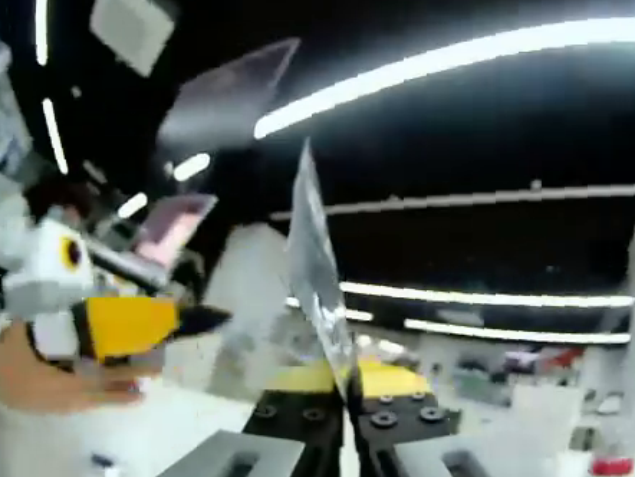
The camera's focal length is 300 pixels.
Relative to the point at (277, 36), how far back does the point at (569, 279) sit? Use cm. Digits only.
Answer: 101
How far back from the lens is the point at (421, 176)? Use cm. Digits only.
Answer: 294
Please give distance of the point at (601, 209) from the point at (469, 26). Use cm. Digits only.
Answer: 211
Depth estimate for the point at (469, 26), please. Use cm. Digits only.
Answer: 142
What's the straight distance from the point at (421, 176) over to the point at (569, 279)? Use cm. Digits only.
Answer: 263
